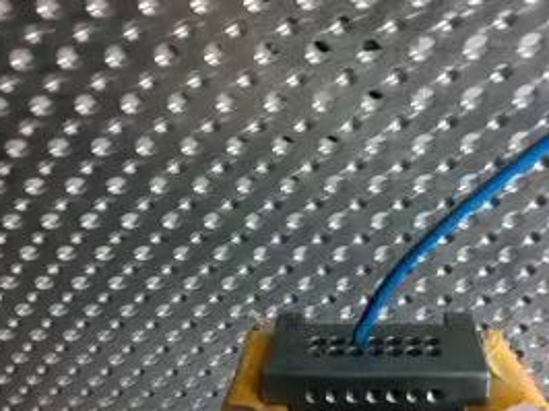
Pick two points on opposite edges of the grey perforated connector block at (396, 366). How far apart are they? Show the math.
Physical size ≈ 4.0 cm
Endpoints: (263, 366), (486, 366)
Size in pixels = 486 - 263 = 223 px
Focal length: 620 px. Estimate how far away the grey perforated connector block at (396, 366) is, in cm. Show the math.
Depth = focal length * physical size / size in pixels = 620 * 4.0 / 223 = 11.1 cm
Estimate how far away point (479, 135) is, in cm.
25.8
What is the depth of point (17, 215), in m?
0.308
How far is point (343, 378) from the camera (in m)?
0.110
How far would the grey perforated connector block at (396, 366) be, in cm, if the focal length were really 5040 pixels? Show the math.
Depth = focal length * physical size / size in pixels = 5040 * 4.0 / 223 = 90.4 cm
